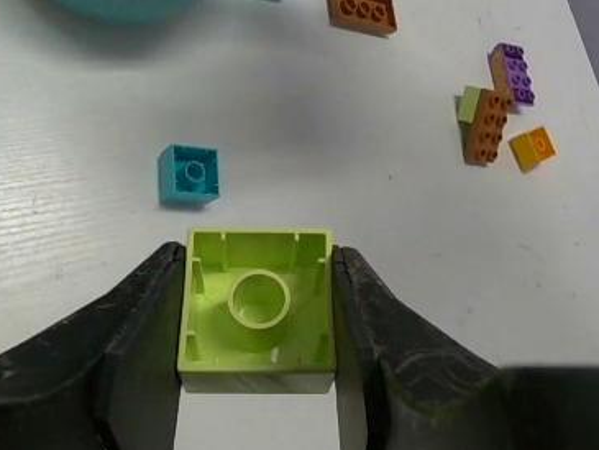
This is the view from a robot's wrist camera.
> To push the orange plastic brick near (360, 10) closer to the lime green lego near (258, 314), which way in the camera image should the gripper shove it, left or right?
left
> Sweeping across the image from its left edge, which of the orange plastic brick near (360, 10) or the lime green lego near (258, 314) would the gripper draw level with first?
the lime green lego
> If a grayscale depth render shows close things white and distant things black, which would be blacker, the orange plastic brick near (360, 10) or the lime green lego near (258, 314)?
the orange plastic brick
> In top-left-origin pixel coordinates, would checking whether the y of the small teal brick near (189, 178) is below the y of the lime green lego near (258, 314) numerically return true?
yes
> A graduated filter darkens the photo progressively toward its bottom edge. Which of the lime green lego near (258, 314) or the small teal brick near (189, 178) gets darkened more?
the lime green lego
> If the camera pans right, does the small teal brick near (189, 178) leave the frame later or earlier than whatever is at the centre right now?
earlier
